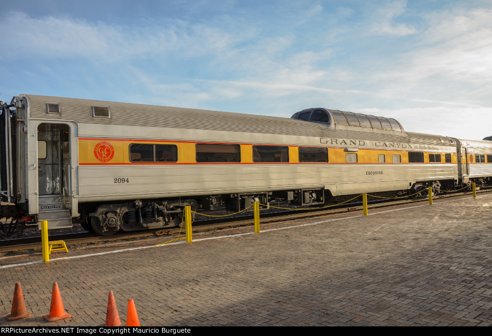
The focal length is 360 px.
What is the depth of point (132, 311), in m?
4.01
